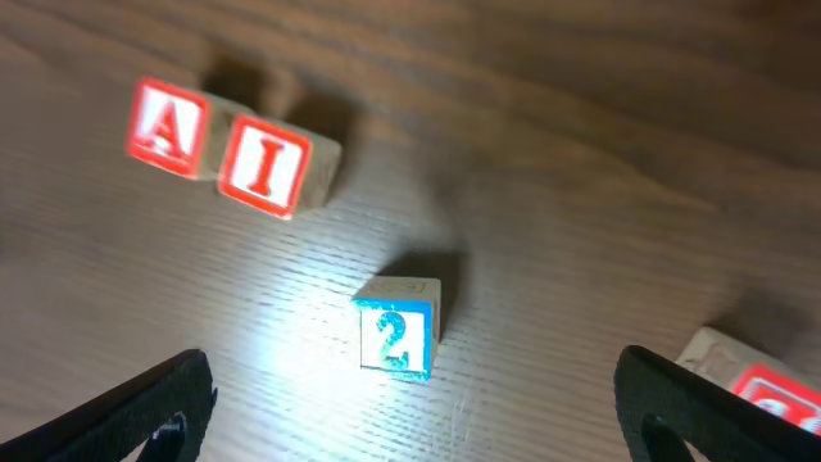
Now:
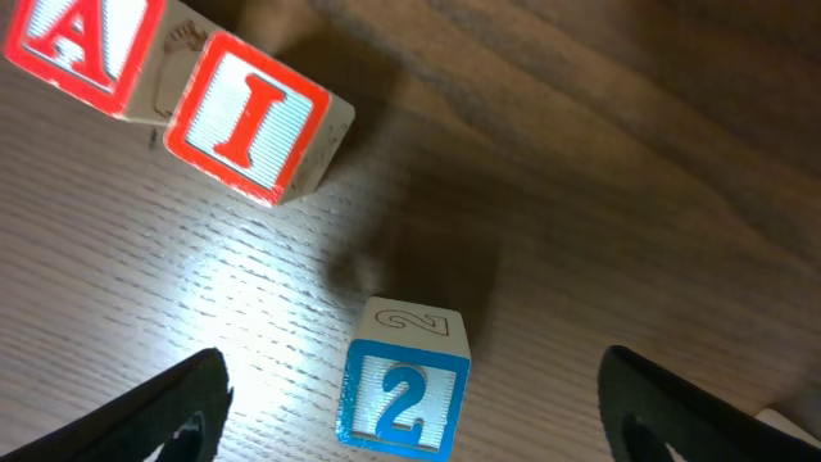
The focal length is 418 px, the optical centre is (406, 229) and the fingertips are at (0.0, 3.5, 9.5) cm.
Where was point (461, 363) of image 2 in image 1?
[425, 306]
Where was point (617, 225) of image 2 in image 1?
[547, 196]
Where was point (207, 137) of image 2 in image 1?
[242, 181]
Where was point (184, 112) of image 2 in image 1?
[227, 167]
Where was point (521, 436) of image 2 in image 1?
[505, 372]
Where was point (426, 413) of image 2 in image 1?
[409, 347]
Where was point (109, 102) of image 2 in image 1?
[185, 169]
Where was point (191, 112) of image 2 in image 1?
[231, 166]
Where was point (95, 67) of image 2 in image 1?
[176, 150]
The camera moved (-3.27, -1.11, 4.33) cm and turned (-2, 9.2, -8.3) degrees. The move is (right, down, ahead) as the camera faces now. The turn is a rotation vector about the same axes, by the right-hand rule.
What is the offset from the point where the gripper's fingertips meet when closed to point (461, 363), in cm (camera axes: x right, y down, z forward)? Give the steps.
Match in image 1: (425, 306)
Lens distortion: small
Corrected for the turn = (425, 306) rotated by (2, -9.2, 8.3) degrees = (348, 289)
Shift in x = 348 − 461 = -113 px
Pixels from centre = 348 − 406 = -58 px
Depth = (focal length × move right − pixels from centre × move ahead) ÷ shift = (418 × (-3.27) − (-58) × 4.33) ÷ (-113) = (-1366.86 − (-251.14)) ÷ (-113) = -1115.72 ÷ (-113) = 9.9 cm
Right of the camera = (x − centre x) × depth ÷ focal length = (461 − 406) × 9.9 ÷ 418 = 1.3 cm
Down from the camera = (y − centre y) × depth ÷ focal length = (363 − 229) × 9.9 ÷ 418 = 3.2 cm
From the fingertips = (right, down, depth) − fingertips = (1.3, 3.2, 9.9) − (0.0, 3.5, 9.5) = (1.3, -0.3, 0.4) cm
Between the fingers? maybe
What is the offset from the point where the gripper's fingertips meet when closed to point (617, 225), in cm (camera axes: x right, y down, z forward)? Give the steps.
Match in image 1: (547, 196)
Lens distortion: small
Corrected for the turn = (547, 196) rotated by (2, -9.2, 8.3) degrees = (480, 198)
Shift in x = 480 − 617 = -137 px
Pixels from centre = 480 − 406 = 74 px
Depth = (focal length × move right − pixels from centre × move ahead) ÷ shift = (418 × (-3.27) − 74 × 4.33) ÷ (-137) = (-1366.86 − 320.42) ÷ (-137) = -1687.28 ÷ (-137) = 12.3 cm
Right of the camera = (x − centre x) × depth ÷ focal length = (617 − 406) × 12.3 ÷ 418 = 6.2 cm
Down from the camera = (y − centre y) × depth ÷ focal length = (225 − 229) × 12.3 ÷ 418 = -0.1 cm
From the fingertips = (right, down, depth) − fingertips = (6.2, -0.1, 12.3) − (0.0, 3.5, 9.5) = (6.2, -3.6, 2.8) cm
Between the fingers? no
